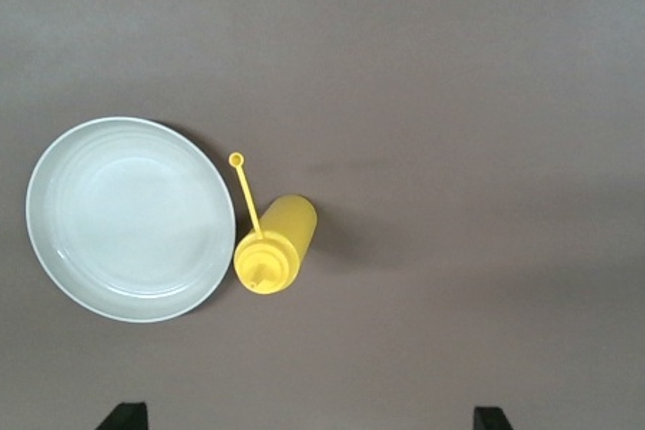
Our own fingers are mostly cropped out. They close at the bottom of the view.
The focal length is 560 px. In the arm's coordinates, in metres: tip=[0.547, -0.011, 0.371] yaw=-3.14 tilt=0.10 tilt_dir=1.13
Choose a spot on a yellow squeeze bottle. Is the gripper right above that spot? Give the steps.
Yellow squeeze bottle: at (270, 254)
Going straight down, the gripper lands at: (353, 200)
Gap right in the image ≈ -0.053 m
Gap up in the image ≈ -0.012 m
Image right, in the arm's axes = (cos(yaw), sin(yaw)) = (cos(-3.14), sin(-3.14)) = (-1.000, -0.002)
Image up, in the arm's axes = (-sin(yaw), cos(yaw)) = (0.002, -1.000)
Move = gap right × image right + gap up × image up = -0.053 × (-1.000, -0.002) + (-0.012) × (0.002, -1.000) = (0.053, 0.012) m
Target = tip + move = (0.547, -0.011) + (0.053, 0.012) = (0.600, 0.001) m
Distance to move = √(0.053² + 0.012²) = 0.054 m
Lined up (within 0.02 m)? 0.054 ≥ 0.02, so no
